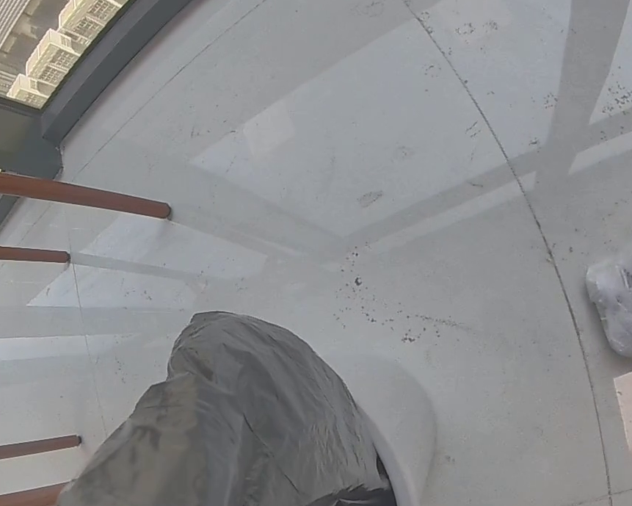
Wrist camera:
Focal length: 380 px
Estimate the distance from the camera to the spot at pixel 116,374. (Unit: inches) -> 24.7 inches
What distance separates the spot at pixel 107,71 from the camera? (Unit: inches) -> 28.1 inches
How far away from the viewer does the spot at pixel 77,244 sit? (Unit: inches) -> 28.8 inches
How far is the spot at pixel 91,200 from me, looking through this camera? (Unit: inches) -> 19.1 inches
